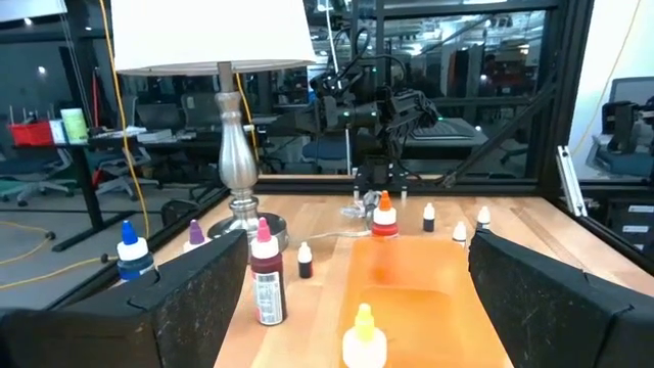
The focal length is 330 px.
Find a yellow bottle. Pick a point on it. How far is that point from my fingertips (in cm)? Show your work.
Where the fingertips would meet: at (360, 245), depth ≈ 11.0 cm
Yellow bottle: at (365, 332), depth ≈ 20.1 cm
Ahead = object depth − fingertip depth = 20.1 − 11.0 = 9.1 cm
Right of the fingertips ≈ 1.2 cm
Down from the fingertips ≈ 7.0 cm
Total distance = √(ahead² + right² + down²) = √(9.1² + 1.2² + 7.0²) = 11.5 cm
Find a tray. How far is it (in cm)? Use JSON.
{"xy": [414, 286], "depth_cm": 41.3}
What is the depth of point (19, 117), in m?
2.062
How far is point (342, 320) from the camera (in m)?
0.354
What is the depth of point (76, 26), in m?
2.893
